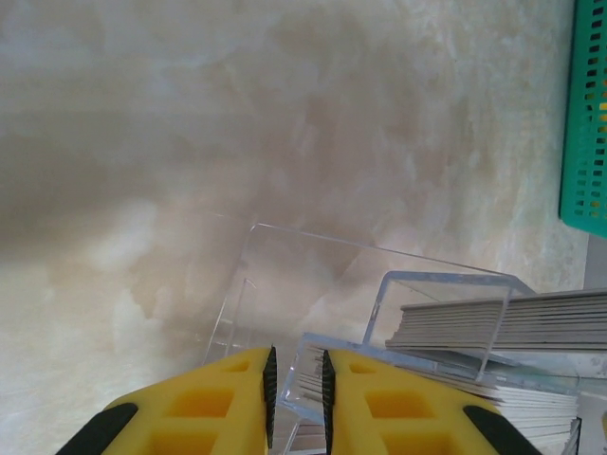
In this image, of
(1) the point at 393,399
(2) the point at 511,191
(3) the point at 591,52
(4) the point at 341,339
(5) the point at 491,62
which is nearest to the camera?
(1) the point at 393,399

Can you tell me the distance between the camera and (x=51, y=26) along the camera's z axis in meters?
0.100

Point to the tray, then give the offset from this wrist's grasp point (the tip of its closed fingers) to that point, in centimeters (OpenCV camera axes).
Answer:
(285,256), offset (-0.6, -2.3, 7.1)

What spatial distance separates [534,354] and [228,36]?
144 mm

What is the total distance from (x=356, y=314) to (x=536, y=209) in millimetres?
267

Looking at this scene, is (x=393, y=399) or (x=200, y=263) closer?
(x=393, y=399)

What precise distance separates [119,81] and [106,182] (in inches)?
1.22

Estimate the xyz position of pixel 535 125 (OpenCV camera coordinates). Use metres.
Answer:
(0.215, -0.095, 0.334)

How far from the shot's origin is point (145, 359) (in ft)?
0.426

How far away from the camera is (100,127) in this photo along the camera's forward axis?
111 mm

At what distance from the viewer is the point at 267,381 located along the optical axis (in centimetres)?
8.2

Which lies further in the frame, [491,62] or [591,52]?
[591,52]

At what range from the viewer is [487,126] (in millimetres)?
273

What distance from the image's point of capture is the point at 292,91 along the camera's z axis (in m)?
0.155

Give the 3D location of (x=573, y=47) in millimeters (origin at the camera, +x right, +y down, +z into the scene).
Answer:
(272, -180, 364)

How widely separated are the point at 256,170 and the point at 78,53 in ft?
0.226

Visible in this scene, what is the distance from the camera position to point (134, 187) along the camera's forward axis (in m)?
0.120

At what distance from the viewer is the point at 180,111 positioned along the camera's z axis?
12.6 cm
